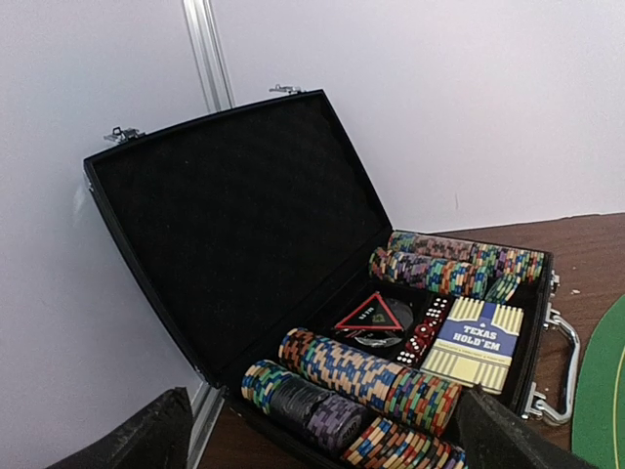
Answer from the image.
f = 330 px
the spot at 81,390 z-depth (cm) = 17.9
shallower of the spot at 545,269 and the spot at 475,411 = spot at 475,411
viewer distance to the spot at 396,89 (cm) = 38.3
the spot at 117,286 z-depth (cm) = 23.9
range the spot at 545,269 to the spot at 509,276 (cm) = 4.5
